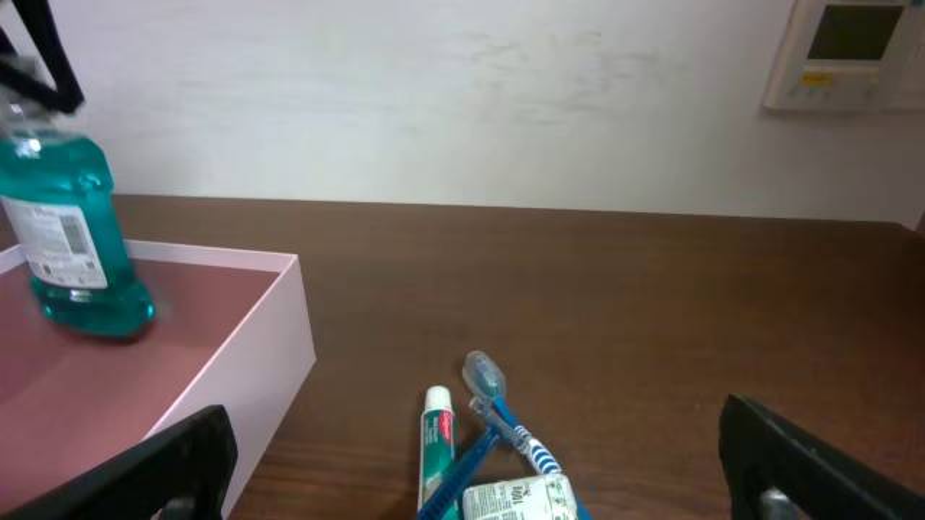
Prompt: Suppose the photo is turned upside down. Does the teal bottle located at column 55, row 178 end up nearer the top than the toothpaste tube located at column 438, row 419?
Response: no

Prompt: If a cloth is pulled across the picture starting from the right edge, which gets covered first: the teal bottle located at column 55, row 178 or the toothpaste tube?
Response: the toothpaste tube

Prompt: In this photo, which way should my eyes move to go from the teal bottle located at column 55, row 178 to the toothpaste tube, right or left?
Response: right

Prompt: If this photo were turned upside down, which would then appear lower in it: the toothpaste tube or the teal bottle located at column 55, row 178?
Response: the teal bottle

